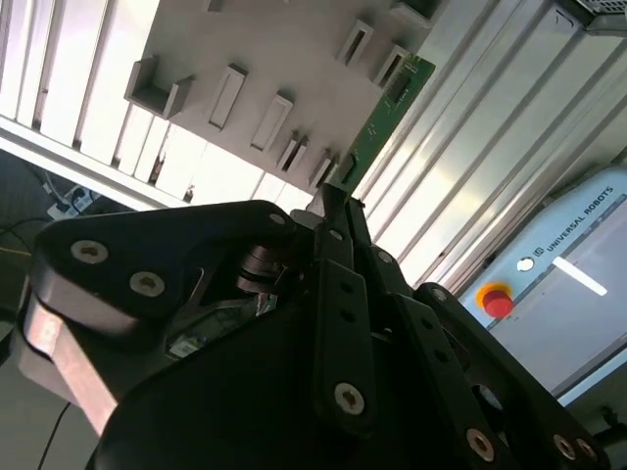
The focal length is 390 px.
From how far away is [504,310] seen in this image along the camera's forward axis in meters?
0.405

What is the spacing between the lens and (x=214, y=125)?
35.5 cm

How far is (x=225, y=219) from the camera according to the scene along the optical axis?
0.104 meters

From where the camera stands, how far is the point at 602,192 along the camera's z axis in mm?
360

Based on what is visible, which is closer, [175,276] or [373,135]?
[175,276]

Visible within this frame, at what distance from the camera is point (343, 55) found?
0.315m

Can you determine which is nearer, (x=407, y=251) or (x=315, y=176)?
(x=315, y=176)

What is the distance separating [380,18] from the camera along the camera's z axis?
1.042 feet

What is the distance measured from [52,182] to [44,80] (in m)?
1.093

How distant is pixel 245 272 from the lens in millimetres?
113

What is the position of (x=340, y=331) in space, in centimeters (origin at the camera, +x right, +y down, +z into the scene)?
(0.6, 2.0, 7.9)

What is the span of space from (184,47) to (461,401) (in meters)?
0.350

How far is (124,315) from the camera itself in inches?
2.67

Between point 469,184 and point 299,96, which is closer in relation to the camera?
point 299,96

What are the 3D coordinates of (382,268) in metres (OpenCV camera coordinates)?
(0.022, 0.012, 0.123)

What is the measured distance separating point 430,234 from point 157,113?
29.8 centimetres

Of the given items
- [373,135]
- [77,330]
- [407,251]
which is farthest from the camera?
[407,251]

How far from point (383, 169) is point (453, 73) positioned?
0.349 feet

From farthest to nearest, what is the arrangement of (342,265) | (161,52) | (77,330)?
(161,52) > (342,265) > (77,330)

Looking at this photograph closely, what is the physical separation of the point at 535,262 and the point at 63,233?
430mm

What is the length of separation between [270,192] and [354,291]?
321mm

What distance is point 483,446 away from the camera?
66 millimetres

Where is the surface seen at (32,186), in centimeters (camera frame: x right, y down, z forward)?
(-92.7, -15.1, 127.4)
